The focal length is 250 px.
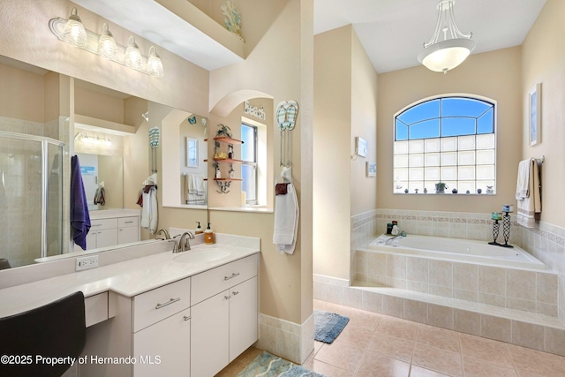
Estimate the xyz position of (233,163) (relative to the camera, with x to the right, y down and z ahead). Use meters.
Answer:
(-0.57, -0.29, 2.92)

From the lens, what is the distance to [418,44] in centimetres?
344

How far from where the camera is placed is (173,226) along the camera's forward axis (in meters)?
2.26

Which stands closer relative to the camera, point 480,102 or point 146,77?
point 146,77

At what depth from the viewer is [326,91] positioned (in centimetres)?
323

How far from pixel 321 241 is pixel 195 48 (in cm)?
250

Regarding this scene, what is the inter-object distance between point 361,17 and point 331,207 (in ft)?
7.29

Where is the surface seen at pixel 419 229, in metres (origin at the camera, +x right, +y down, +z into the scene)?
(2.18, 0.64, 4.02)

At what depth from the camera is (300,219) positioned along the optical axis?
2.07 m

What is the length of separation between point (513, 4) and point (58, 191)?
14.5 feet

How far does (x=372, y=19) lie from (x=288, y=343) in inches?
137

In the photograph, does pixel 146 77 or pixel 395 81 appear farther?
pixel 395 81

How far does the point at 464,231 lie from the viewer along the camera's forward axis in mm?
3744

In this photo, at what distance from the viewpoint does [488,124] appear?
3.74m

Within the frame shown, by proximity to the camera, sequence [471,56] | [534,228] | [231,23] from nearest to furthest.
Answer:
1. [231,23]
2. [534,228]
3. [471,56]

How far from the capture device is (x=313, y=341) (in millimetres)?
2266

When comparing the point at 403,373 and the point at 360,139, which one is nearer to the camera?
the point at 403,373

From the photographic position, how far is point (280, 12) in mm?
2141

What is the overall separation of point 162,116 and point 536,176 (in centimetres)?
379

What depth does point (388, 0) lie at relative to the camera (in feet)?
8.63

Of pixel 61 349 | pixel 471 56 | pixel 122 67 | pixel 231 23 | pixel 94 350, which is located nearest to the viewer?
pixel 61 349

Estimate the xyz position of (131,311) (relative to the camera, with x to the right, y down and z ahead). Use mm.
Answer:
(-773, 630, 1302)

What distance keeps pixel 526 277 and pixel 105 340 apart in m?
3.52
